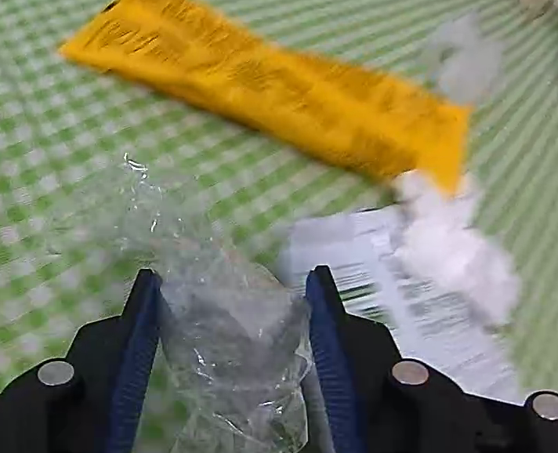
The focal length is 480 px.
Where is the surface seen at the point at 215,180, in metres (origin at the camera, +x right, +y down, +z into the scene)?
(-0.028, -0.020, 0.208)

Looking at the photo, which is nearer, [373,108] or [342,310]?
[342,310]

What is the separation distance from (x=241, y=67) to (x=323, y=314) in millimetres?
151

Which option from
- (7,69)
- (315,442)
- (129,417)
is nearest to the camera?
(129,417)

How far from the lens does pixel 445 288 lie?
225 millimetres

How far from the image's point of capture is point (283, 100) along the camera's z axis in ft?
0.727

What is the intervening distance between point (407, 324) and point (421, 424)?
0.139 metres

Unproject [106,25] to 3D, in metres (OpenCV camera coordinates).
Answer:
(-0.088, -0.102, 0.221)

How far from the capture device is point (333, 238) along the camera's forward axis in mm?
213

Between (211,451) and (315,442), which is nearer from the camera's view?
(211,451)

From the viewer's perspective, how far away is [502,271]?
0.788 feet

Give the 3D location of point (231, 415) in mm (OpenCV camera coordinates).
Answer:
(-11, 48, 115)

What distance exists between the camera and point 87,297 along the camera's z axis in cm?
16.1

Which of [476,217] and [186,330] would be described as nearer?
[186,330]

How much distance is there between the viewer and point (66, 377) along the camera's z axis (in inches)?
2.93

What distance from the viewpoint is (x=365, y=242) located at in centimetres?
22.0

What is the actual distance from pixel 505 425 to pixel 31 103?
0.689ft

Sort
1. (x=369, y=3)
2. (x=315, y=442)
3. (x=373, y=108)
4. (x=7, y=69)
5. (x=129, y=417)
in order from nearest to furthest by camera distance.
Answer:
(x=129, y=417) < (x=315, y=442) < (x=7, y=69) < (x=373, y=108) < (x=369, y=3)

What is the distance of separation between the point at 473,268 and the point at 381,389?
0.569 ft

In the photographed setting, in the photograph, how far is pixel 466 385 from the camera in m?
0.199

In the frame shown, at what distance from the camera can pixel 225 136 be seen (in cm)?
22.4

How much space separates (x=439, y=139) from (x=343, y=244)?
0.261 ft

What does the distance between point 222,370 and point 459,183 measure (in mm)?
167
